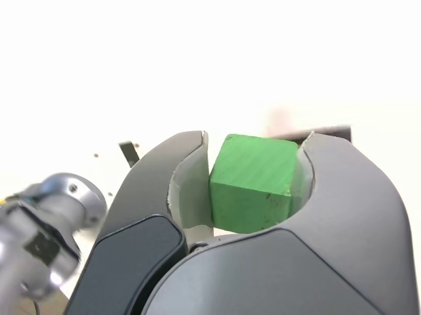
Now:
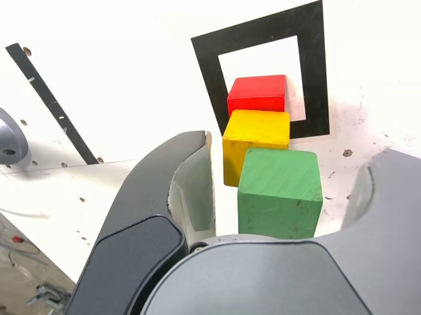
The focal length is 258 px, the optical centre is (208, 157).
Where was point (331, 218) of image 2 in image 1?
hidden
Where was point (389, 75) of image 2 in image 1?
[385, 165]
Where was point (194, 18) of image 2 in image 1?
[270, 133]
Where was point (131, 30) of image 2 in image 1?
[225, 137]
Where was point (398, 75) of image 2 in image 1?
[390, 164]
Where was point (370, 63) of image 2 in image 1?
[375, 159]
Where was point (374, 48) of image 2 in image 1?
[377, 151]
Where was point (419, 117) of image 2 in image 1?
[403, 187]
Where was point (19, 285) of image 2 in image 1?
out of view
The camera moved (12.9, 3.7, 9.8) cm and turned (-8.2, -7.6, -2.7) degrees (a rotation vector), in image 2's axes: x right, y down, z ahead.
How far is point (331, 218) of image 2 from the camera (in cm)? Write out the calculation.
Same point in image 1: hidden, so can't triangulate
Depth by eye ~ 28.4 cm
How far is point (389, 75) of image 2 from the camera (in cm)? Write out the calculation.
Same point in image 1: (385, 165)
Lens distortion: small
With the camera's turn undone = (385, 165) rotated by (8.2, 7.6, 2.7) degrees = (442, 137)
Shift in y = 137 - 75 = 62 px
Pixels from centre = 137 - 157 = -20 px
Depth = (focal length * move down - pixels from centre * move ahead) / shift = (258 * 3.7 - (-20) * 9.8) / 62 = (954.6 - (-196)) / 62 = 1150.6 / 62 = 18.6 cm
